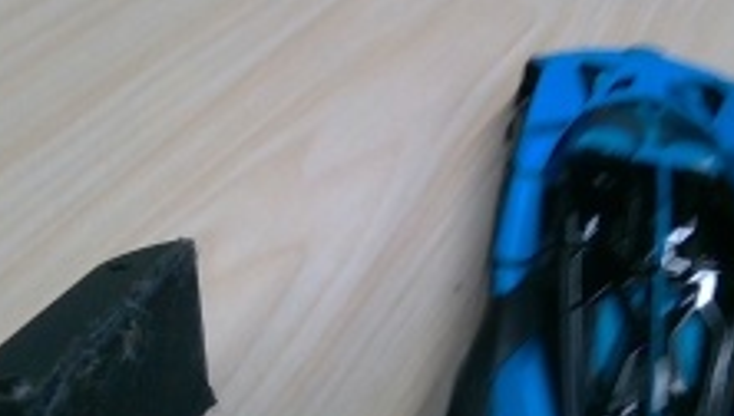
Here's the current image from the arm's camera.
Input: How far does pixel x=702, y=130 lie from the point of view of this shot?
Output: About 15.7 cm
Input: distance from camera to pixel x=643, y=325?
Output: About 12.3 cm
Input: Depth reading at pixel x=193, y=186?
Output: About 19.4 cm
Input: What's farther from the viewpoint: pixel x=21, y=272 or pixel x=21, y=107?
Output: Pixel x=21, y=107
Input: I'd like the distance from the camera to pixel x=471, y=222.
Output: About 18.2 cm
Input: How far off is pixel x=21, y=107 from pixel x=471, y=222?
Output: About 13.3 cm
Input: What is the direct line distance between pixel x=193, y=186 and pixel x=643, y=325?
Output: About 12.0 cm
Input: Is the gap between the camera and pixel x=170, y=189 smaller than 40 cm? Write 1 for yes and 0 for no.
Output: 1
